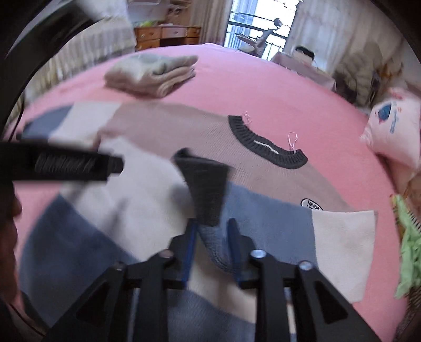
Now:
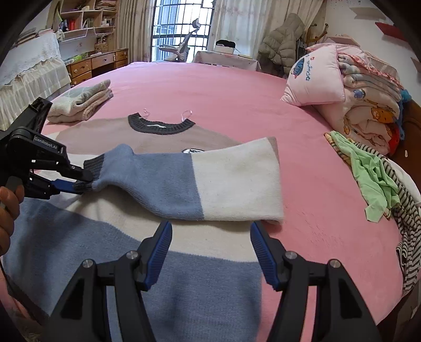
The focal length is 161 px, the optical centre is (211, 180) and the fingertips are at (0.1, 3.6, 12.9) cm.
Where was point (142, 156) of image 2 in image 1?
[262, 200]
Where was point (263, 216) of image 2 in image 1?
[355, 302]
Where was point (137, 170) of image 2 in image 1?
[259, 223]
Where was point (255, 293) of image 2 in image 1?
out of view
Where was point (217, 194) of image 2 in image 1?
[333, 276]
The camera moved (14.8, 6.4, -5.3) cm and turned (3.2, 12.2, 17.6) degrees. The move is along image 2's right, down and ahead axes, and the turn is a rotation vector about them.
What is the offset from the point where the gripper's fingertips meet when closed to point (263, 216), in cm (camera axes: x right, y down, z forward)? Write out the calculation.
Same point in image 1: (355, 302)
Lens distortion: too large to triangulate
Estimated depth ≈ 19.2 cm
Right of the camera ≈ 6.6 cm
Down from the camera ≈ 4.5 cm
From the fingertips = (right, down, depth) − fingertips = (6.6, 4.5, 19.2) − (0.1, 3.6, 12.9) = (6.5, 0.9, 6.3) cm
Between the fingers? no
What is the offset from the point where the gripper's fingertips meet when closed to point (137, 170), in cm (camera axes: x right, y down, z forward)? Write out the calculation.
Same point in image 1: (259, 223)
Lens distortion: too large to triangulate
Estimated depth ≈ 21.9 cm
Right of the camera ≈ -10.8 cm
Down from the camera ≈ -1.5 cm
From the fingertips = (right, down, depth) − fingertips = (-10.8, -1.5, 21.9) − (0.1, 3.6, 12.9) = (-10.9, -5.1, 9.0) cm
Between the fingers? no
